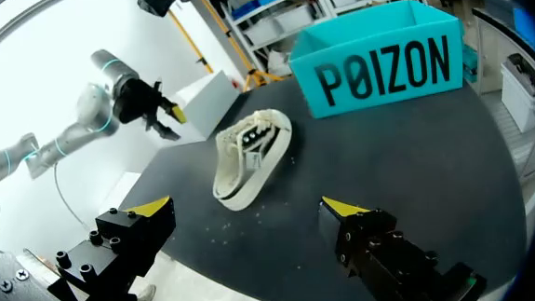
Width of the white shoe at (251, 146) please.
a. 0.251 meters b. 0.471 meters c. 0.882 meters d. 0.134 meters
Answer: d
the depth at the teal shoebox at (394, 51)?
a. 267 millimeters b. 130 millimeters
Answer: a
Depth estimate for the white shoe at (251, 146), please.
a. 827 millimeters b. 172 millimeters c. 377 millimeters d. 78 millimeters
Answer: c
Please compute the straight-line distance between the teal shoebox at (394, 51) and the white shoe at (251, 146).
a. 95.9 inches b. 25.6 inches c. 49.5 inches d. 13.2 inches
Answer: d
